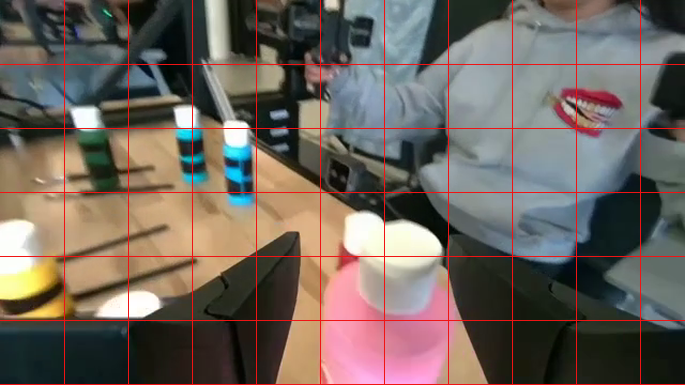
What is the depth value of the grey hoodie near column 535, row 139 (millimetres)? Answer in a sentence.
As far as I can tell, the grey hoodie near column 535, row 139 is 587 millimetres from the camera.
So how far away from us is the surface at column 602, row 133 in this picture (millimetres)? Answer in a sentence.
From the lens, the surface at column 602, row 133 is about 528 millimetres away.
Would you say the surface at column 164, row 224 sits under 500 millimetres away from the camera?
Yes.
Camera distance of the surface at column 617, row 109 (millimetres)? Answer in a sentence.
In this image, the depth of the surface at column 617, row 109 is roughly 510 millimetres.
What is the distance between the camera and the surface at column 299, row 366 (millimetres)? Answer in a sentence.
From the viewpoint of this photo, the surface at column 299, row 366 is 252 millimetres away.
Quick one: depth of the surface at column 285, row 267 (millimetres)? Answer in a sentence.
In camera coordinates, the surface at column 285, row 267 has a depth of 88 millimetres.
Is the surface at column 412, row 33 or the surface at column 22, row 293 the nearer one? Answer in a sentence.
Looking at the surface at column 412, row 33 and the surface at column 22, row 293, what sits nearer the lens is the surface at column 22, row 293.
